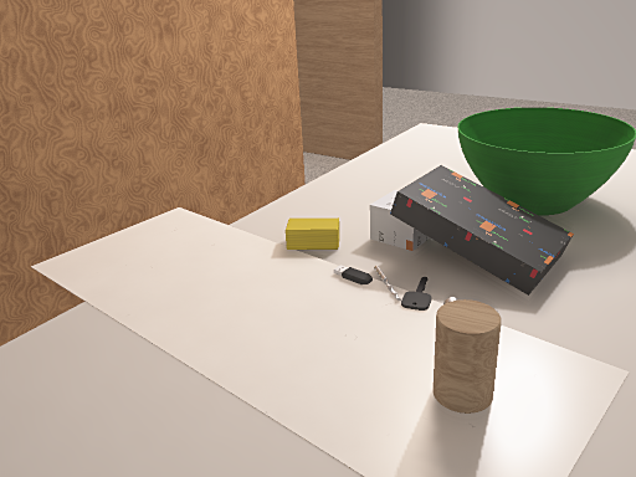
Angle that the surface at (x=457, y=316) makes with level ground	0°
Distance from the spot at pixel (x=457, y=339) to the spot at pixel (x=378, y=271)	21.3 centimetres
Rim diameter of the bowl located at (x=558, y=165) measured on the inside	20.1 centimetres
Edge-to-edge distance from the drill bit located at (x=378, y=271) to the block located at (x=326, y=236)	6.2 centimetres
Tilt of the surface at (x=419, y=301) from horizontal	2°
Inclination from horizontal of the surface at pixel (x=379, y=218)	90°
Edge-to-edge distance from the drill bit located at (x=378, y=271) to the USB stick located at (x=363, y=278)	0.9 centimetres
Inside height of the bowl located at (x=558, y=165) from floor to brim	9.1 centimetres
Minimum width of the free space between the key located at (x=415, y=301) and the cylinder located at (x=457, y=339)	9.2 centimetres
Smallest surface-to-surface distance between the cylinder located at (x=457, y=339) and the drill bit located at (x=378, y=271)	11.2 centimetres
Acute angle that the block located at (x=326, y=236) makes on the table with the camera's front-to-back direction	84°
